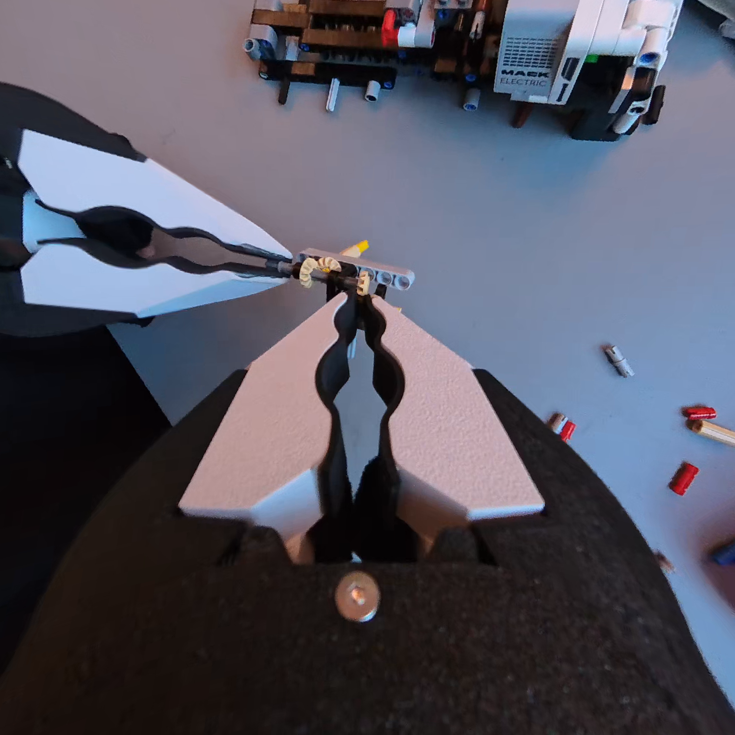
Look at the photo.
How far is the gear assembly located at <353, 273> from where the picture was taken (cm)?
15.8

From the camera, how far is the truck model located at <474, 30> (cm)?
14.7

The spot at pixel <186, 380> or the spot at pixel <19, 538>: which one is nearer the camera?
spot at pixel <19, 538>

Give me the depth of the spot at pixel <535, 118>. (in cm)
18.5

